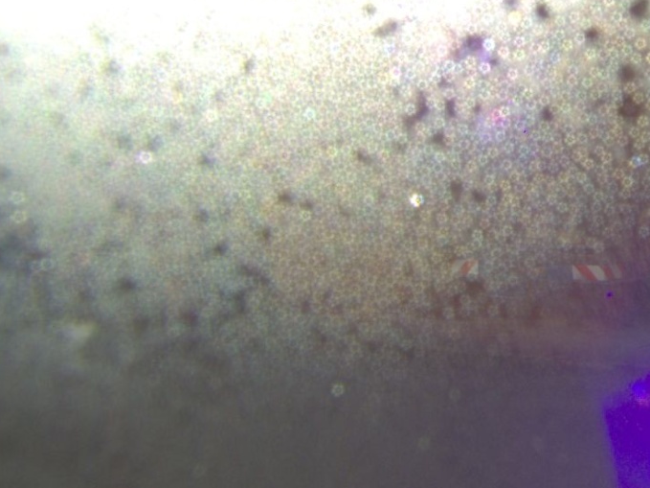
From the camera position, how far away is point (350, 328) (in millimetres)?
9782

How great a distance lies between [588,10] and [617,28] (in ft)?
5.28

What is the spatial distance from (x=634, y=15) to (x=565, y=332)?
10.2 metres

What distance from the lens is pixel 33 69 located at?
96.0 feet

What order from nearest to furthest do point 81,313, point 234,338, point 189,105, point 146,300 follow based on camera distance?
point 234,338 < point 81,313 < point 146,300 < point 189,105

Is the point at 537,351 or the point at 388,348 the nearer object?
the point at 537,351

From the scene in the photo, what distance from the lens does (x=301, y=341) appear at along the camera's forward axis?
31.0ft

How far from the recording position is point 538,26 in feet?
61.3

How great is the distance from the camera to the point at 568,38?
19.4m

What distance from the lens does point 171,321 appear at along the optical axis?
10.4m

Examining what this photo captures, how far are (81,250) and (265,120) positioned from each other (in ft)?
54.8

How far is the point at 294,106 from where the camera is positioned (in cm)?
2525

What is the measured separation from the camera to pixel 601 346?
26.3 feet

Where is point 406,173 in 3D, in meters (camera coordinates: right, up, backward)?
(0.88, 0.74, -10.30)

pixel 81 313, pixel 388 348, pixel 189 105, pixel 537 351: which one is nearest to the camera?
pixel 537 351

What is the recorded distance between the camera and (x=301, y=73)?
84.2 feet

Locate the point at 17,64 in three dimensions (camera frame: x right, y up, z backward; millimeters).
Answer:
(-8287, 4847, -28801)

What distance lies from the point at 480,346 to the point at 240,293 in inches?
168

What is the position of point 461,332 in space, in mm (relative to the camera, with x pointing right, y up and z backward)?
(1354, -851, -9363)

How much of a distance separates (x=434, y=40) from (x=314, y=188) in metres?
10.0

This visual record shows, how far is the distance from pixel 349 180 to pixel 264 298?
5.47ft

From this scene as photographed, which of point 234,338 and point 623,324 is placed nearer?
point 623,324

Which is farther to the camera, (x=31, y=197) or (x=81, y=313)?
(x=31, y=197)
